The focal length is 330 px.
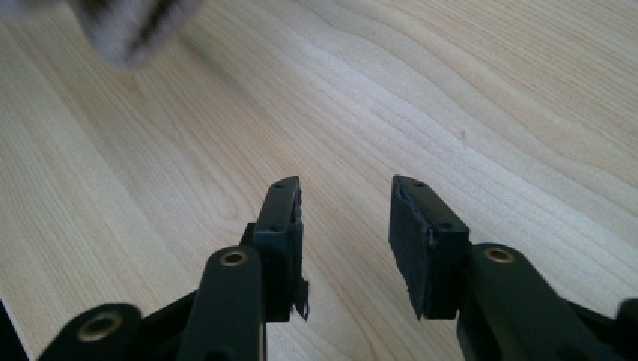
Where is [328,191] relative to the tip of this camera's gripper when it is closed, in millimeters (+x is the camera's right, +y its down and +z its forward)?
(-4, -1, 44)

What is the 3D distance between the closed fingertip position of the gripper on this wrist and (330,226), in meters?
0.042

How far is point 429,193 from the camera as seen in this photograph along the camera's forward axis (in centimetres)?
8.7

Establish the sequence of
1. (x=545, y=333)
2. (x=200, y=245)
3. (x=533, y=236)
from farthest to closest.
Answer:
(x=200, y=245), (x=533, y=236), (x=545, y=333)

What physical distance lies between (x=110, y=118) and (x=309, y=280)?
0.150 m

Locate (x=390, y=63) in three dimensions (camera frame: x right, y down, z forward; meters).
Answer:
(0.038, -0.062, 0.173)

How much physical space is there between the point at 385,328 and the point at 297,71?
5.34 inches

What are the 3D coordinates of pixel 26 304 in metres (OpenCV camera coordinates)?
(-0.146, 0.062, 0.163)

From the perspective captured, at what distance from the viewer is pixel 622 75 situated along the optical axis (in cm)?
15.3

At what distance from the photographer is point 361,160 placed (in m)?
0.159

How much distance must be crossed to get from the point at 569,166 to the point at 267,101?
0.148 metres

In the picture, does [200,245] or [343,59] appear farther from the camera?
[343,59]

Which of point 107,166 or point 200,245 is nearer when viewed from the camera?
point 200,245

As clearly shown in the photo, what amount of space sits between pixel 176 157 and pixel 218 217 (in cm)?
4.3

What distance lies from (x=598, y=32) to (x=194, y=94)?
0.696 ft

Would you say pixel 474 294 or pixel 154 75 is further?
pixel 154 75

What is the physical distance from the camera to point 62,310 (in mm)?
159

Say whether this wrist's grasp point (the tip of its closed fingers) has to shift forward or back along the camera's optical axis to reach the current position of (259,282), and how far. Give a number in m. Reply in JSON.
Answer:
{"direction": "back", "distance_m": 0.050}

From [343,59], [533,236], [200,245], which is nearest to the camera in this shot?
[533,236]

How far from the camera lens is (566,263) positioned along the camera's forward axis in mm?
132

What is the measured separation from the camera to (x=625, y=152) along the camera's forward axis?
5.60 inches

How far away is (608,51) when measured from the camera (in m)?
0.157

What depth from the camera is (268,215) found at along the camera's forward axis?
7.8 centimetres

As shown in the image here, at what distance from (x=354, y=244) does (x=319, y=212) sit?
0.022 m

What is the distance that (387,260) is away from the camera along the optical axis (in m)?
0.143

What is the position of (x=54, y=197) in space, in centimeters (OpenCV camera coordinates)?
(-14.6, 1.0, 18.0)

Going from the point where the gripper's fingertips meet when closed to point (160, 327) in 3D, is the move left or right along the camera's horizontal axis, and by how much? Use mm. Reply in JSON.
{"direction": "left", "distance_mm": 39}
